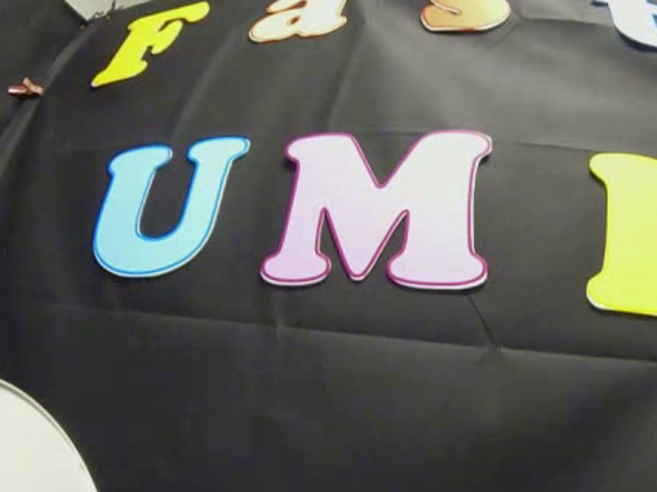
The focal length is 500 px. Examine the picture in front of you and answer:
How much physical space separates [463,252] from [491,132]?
28.7 centimetres

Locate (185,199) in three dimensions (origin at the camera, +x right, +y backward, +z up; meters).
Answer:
(-0.279, -0.952, 0.112)

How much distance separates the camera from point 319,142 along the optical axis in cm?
93.1

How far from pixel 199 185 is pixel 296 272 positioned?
0.313 metres

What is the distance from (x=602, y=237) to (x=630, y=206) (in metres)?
0.095

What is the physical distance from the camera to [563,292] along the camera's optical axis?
70.2 cm

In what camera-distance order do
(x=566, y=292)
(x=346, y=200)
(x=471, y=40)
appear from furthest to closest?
(x=471, y=40) > (x=346, y=200) > (x=566, y=292)

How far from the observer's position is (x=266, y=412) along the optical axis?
0.720 m

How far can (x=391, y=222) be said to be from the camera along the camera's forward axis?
32.13 inches

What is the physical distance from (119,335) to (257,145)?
0.469 metres

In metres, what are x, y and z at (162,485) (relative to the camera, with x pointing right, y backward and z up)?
(-0.300, -0.709, -0.410)

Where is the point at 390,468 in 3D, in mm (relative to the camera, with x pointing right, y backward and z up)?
(73, -637, -352)

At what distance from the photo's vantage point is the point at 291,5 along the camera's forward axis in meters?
1.218

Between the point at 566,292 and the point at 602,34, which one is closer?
the point at 566,292

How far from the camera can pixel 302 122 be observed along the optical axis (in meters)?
0.973

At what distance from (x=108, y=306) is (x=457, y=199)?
662 millimetres

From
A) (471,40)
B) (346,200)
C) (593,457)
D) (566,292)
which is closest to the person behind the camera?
(593,457)

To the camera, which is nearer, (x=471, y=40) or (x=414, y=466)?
(x=414, y=466)

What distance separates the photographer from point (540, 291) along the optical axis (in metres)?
0.710

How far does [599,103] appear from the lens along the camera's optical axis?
870 mm

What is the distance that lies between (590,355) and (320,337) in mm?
407

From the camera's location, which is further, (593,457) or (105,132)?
(105,132)

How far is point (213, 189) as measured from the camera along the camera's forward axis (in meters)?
0.942
